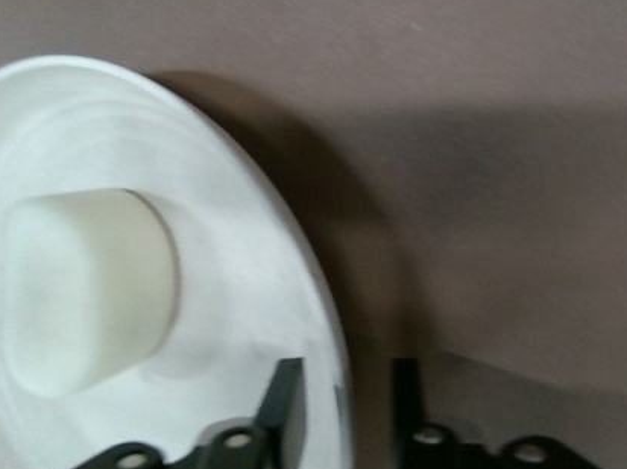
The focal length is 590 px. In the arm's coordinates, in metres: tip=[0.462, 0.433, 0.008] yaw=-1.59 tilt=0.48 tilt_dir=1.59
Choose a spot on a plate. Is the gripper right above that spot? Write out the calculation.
Plate: pixel (123, 116)
Where the gripper would land: (362, 378)
Error right in the picture ≈ -0.071 m
Error up in the picture ≈ 0.078 m
Picture right, in the arm's axes = (cos(yaw), sin(yaw)) = (cos(-1.59), sin(-1.59)) = (-0.019, -1.000)
Picture up, in the arm's axes = (-sin(yaw), cos(yaw)) = (1.000, -0.019)
Move = error right × picture right + error up × picture up = -0.071 × (-0.019, -1.000) + 0.078 × (1.000, -0.019) = (0.079, 0.070) m
Goal = tip + move = (0.462, 0.433) + (0.079, 0.070) = (0.541, 0.503) m
Length of the move = √(0.079² + 0.070²) = 0.106 m
Lined up (within 0.02 m)? 0.106 ≥ 0.02, so no
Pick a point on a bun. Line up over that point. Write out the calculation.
Bun: pixel (85, 290)
Where the gripper would land: (362, 378)
Error right in the picture ≈ -0.059 m
Error up in the picture ≈ 0.032 m
Picture right, in the arm's axes = (cos(yaw), sin(yaw)) = (cos(-1.59), sin(-1.59)) = (-0.019, -1.000)
Picture up, in the arm's axes = (-sin(yaw), cos(yaw)) = (1.000, -0.019)
Move = error right × picture right + error up × picture up = -0.059 × (-0.019, -1.000) + 0.032 × (1.000, -0.019) = (0.033, 0.058) m
Goal = tip + move = (0.462, 0.433) + (0.033, 0.058) = (0.495, 0.491) m
Length of the move = √(0.033² + 0.058²) = 0.067 m
Lined up to begin with (within 0.02 m)? 0.067 ≥ 0.02, so no
